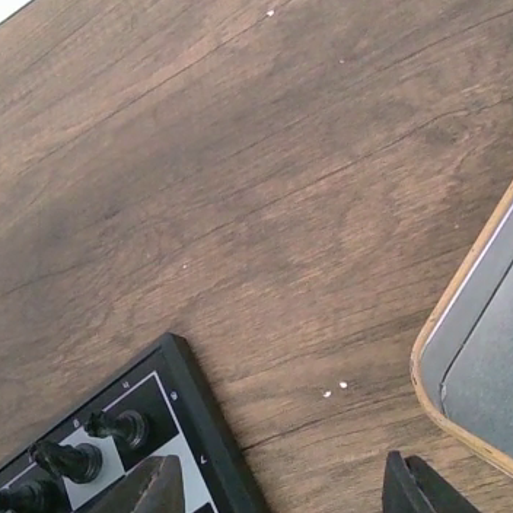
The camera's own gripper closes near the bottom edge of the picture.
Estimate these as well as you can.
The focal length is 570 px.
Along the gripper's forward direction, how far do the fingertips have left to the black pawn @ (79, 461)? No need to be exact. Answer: about 5 inches
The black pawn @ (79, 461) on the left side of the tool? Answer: yes
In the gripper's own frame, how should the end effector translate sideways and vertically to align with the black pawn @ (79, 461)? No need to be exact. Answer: left by 3 inches / down by 4 inches
